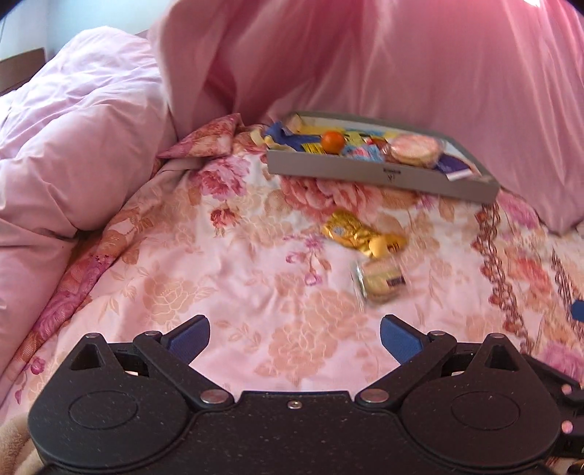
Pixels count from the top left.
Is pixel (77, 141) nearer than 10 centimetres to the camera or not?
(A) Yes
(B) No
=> (B)
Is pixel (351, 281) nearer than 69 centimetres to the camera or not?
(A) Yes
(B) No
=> (A)
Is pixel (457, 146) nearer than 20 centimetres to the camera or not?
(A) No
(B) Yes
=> (A)
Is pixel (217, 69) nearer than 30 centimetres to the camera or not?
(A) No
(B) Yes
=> (A)
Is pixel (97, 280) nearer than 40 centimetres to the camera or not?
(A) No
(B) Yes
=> (B)
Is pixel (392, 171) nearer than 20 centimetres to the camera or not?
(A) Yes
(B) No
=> (B)
